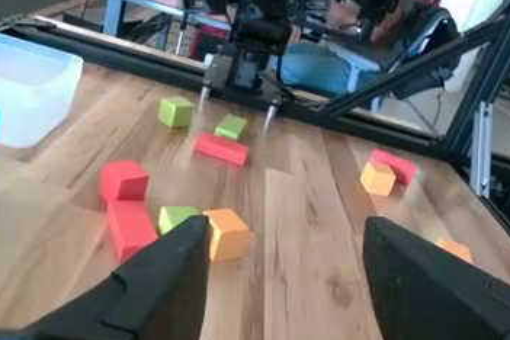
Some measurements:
how far forward must the claw go to be level with the orange block near (230, 241)
Give it in cm. Answer: 23.2
The orange block near (230, 241) - right of the hand or not? Answer yes or no. Answer: no
Find the gripper-frame vertical offset from the pointing axis to the orange block near (230, 241). Give it in cm. Answer: 13.4 down
